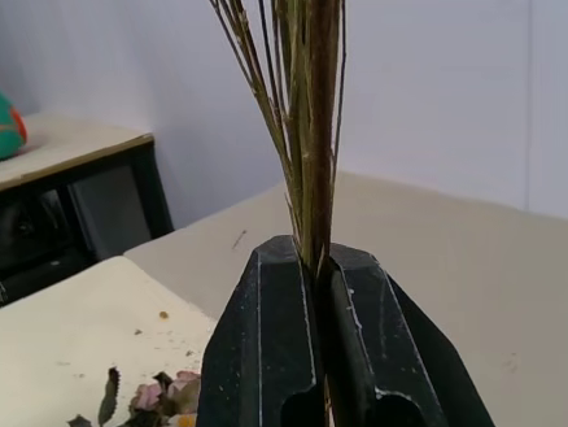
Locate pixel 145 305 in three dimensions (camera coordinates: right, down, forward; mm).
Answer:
(-162, 108, 596)

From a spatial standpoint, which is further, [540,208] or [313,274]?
[540,208]

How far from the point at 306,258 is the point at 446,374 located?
0.087 feet

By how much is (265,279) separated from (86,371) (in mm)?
486

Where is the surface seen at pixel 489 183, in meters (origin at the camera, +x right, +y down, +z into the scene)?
(0.268, -0.039, 0.672)

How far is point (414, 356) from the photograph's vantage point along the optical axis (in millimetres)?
64

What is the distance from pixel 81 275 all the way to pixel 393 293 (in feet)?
2.269

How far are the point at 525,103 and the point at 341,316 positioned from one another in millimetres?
610

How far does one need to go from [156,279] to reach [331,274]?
60.4 centimetres

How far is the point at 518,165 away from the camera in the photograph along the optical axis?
63.4 centimetres

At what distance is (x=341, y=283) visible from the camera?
2.95 inches

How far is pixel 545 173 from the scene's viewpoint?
61.0 cm

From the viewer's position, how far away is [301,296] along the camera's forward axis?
2.82 inches

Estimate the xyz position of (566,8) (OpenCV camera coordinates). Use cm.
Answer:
(29.2, -21.2, 53.0)

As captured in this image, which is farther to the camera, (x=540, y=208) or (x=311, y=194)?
(x=540, y=208)

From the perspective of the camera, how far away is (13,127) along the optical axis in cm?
126.2

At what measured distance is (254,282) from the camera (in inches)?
2.91

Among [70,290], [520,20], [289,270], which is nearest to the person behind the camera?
[289,270]

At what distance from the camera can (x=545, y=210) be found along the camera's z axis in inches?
24.65

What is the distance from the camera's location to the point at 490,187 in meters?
0.672

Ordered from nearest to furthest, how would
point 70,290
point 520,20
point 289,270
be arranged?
point 289,270
point 520,20
point 70,290
